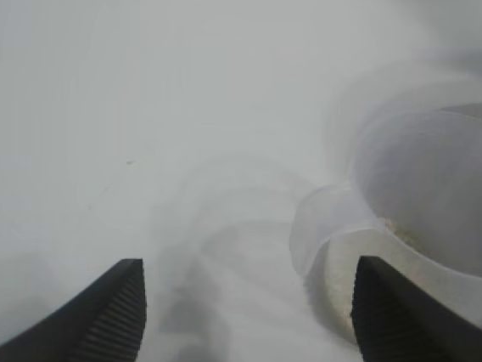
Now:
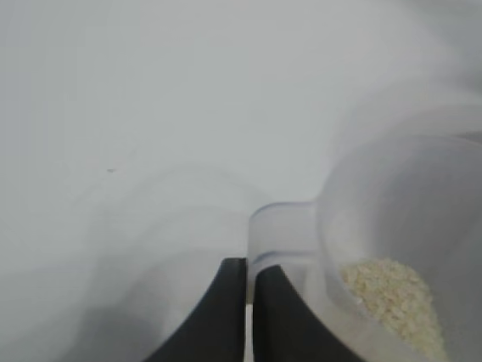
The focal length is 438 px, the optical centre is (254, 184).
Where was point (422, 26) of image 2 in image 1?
[403, 11]
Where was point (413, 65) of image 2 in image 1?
[396, 48]
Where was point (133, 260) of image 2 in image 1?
[156, 236]
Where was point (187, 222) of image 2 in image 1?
[199, 202]
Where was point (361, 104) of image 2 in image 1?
[349, 88]
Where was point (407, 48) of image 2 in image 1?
[390, 32]
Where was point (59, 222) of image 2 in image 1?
[90, 209]
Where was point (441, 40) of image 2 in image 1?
[422, 23]
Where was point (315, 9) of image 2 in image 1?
[302, 4]
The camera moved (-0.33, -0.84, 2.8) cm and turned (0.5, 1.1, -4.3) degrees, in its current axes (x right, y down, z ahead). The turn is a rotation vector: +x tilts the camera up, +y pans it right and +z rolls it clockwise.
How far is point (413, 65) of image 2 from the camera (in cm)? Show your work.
Match in image 1: (396, 48)
Lens distortion: small
Without the rotation = (396, 48) rotated by (-0.5, -1.1, 4.3) degrees = (396, 64)
Shift in x = 396 − 413 = -17 px
Pixels from centre = 396 − 254 = 142 px
Depth = (focal length × move right − pixels from centre × move ahead) ÷ shift = (438 × (-0.33) − 142 × 2.8) ÷ (-17) = (-144.54 − 397.6) ÷ (-17) = -542.14 ÷ (-17) = 31.9 cm
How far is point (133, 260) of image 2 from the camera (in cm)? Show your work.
Match in image 1: (156, 236)
Lens distortion: small
Without the rotation = (156, 236) rotated by (-0.5, -1.1, 4.3) degrees = (143, 232)
Shift in y = 232 − 260 = -28 px
Pixels from centre = 232 − 184 = 48 px
Depth = (focal length × move down − pixels from centre × move ahead) ÷ shift = (438 × (-0.84) − 48 × 2.8) ÷ (-28) = (-367.92 − 134.4) ÷ (-28) = -502.32 ÷ (-28) = 17.9 cm
